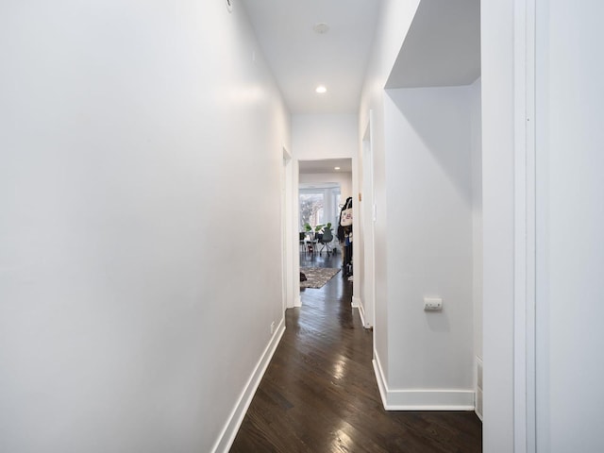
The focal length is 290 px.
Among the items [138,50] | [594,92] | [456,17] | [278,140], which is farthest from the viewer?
[278,140]

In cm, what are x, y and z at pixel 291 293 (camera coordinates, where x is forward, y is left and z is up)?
(416, 15, -95)

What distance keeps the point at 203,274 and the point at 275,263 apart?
169cm

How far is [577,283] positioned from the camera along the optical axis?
49cm

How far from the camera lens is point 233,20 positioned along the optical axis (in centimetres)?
187

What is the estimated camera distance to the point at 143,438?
93 cm

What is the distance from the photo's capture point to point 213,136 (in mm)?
1517

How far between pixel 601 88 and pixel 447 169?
1569mm

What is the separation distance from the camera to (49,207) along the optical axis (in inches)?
25.0

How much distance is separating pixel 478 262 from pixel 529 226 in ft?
4.89

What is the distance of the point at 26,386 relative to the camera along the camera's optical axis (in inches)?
23.0

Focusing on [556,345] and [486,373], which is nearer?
[556,345]

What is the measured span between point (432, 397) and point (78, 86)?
7.79ft

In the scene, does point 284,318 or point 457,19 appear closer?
point 457,19

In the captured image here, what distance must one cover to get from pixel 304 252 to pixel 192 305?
9.42m

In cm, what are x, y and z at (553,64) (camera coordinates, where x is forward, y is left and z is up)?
(51, -44, 28)

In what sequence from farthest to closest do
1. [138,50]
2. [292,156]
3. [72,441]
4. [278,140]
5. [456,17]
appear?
[292,156], [278,140], [456,17], [138,50], [72,441]

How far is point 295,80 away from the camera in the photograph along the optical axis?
3.25 metres

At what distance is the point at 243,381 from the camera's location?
1.91m

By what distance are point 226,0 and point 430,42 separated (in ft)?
3.92

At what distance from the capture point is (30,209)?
1.96 ft

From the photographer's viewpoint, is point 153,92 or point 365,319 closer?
point 153,92

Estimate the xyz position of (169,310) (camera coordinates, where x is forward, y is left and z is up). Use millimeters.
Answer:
(1095, 496, -316)
